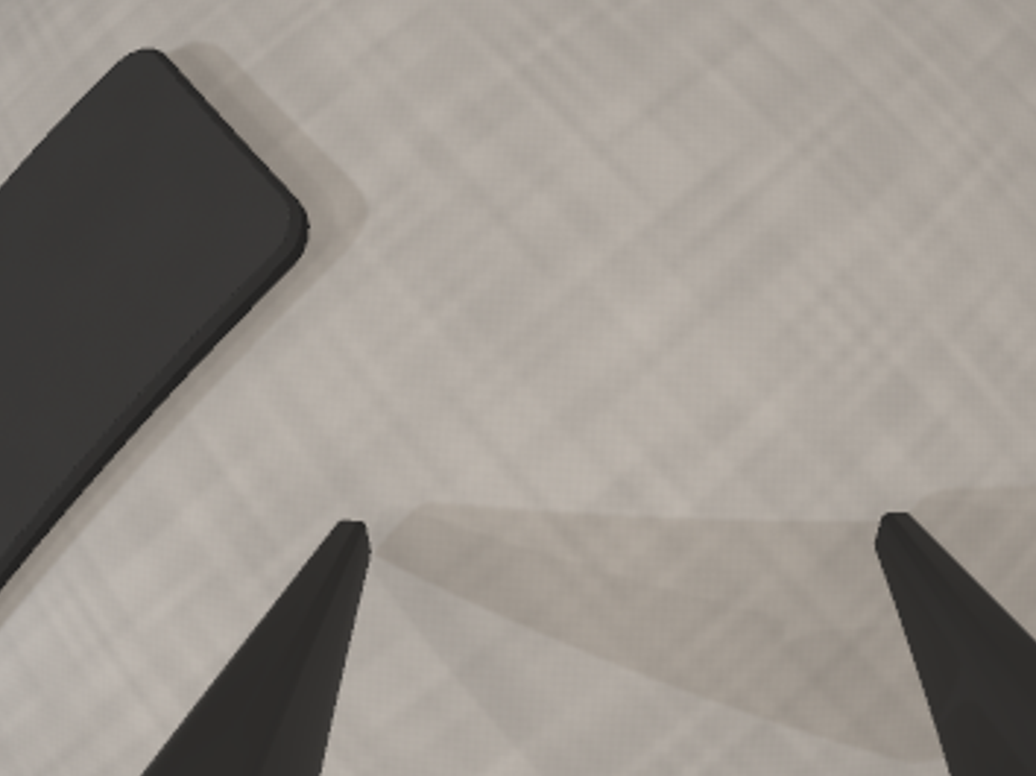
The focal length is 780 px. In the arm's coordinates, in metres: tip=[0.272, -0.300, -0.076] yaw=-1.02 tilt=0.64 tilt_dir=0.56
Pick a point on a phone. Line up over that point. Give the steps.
Phone: at (51, 341)
Where the gripper would land if lowered straight down: (627, 540)
Gap right in the picture ~ -0.118 m
Gap up in the picture ~ 0.035 m
Picture right, in the arm's axes = (cos(yaw), sin(yaw)) = (cos(-1.02), sin(-1.02)) = (0.523, -0.852)
Picture up, in the arm's axes = (-sin(yaw), cos(yaw)) = (0.852, 0.523)
Move = gap right * picture right + gap up * picture up = -0.118 * (0.523, -0.852) + 0.035 * (0.852, 0.523) = (-0.032, 0.119) m
Target = tip + move = (0.272, -0.300) + (-0.032, 0.119) = (0.240, -0.181) m
Length of the move = sqrt((-0.032)**2 + 0.119**2) = 0.123 m
Already lined up (within 0.02 m)? 0.123 >= 0.02, so no
